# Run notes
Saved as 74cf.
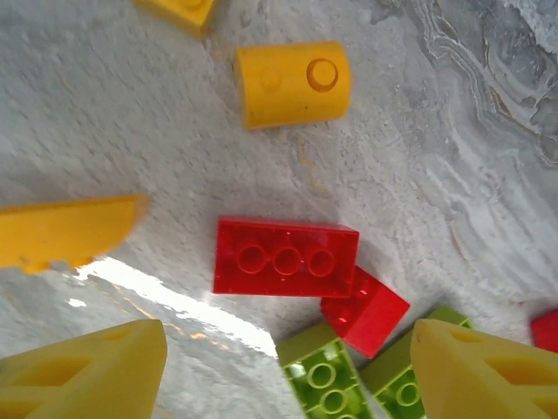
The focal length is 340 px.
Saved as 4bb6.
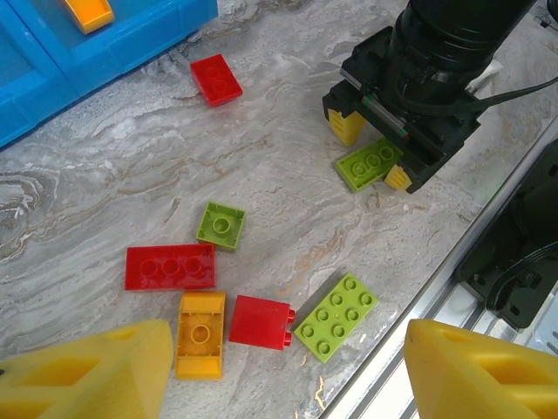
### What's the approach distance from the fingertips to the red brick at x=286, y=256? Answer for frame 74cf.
About 2.4 inches.

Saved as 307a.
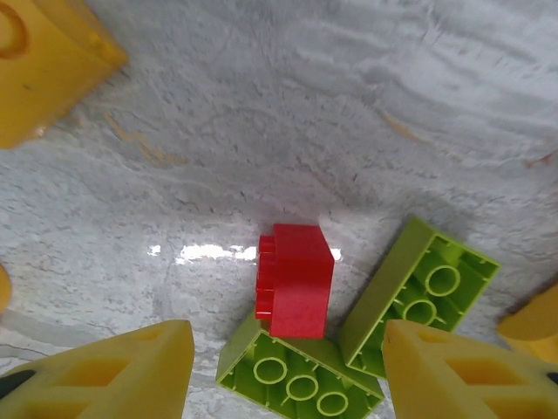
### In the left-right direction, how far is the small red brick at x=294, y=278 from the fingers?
0.1 inches right.

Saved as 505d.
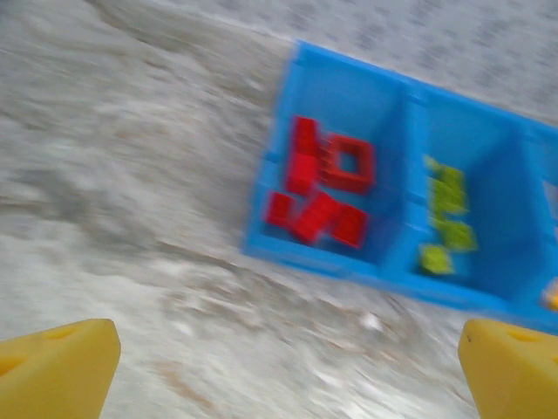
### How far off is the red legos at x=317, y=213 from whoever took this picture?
About 15.7 inches.

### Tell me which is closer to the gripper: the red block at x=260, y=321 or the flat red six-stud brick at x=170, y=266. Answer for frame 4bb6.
The red block.

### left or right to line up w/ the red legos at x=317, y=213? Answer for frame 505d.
Right.

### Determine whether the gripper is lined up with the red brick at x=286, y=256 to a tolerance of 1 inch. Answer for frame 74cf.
Yes.

